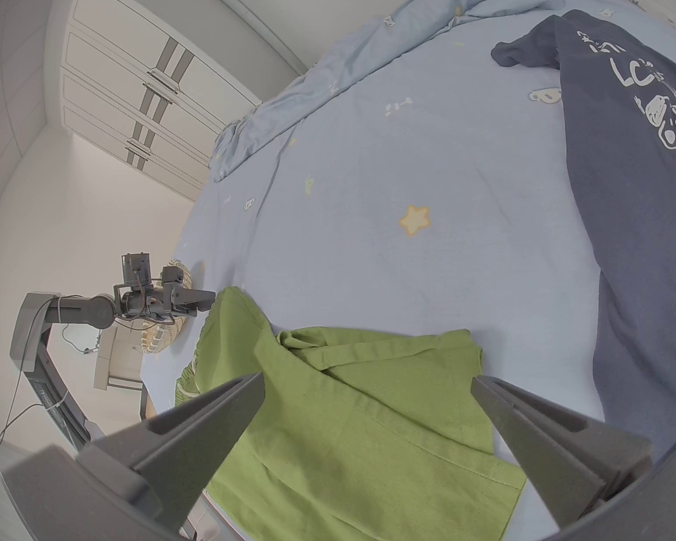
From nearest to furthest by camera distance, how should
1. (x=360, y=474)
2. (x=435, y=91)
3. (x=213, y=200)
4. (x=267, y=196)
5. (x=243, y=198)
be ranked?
(x=360, y=474) < (x=435, y=91) < (x=267, y=196) < (x=243, y=198) < (x=213, y=200)

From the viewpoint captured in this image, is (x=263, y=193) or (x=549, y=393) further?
(x=263, y=193)

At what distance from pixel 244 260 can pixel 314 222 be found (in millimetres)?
187

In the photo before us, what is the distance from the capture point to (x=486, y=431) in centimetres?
11.1

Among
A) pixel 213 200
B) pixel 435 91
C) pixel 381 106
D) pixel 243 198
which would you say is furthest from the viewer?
pixel 213 200

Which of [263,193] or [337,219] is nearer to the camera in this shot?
[337,219]

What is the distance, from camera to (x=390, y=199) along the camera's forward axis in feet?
0.814

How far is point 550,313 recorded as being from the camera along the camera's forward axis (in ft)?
0.378

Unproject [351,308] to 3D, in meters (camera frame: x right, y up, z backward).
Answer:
(0.013, -0.038, -0.227)

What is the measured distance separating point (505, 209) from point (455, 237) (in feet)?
0.168

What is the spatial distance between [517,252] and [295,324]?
0.240 meters

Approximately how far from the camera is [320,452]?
178 millimetres

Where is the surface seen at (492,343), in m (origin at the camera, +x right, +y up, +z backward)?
(0.108, -0.052, -0.136)

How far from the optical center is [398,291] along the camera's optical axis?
20.0 centimetres

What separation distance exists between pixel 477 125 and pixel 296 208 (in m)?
0.289

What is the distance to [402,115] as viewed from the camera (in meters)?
0.296

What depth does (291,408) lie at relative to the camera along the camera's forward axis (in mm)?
221

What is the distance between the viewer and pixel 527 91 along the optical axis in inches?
6.84

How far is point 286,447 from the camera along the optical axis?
181 millimetres

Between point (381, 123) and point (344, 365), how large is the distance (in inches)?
13.76

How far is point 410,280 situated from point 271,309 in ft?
0.656

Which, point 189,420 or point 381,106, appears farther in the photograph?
point 381,106

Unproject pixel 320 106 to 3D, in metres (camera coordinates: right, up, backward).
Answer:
(-0.057, 0.436, -0.530)
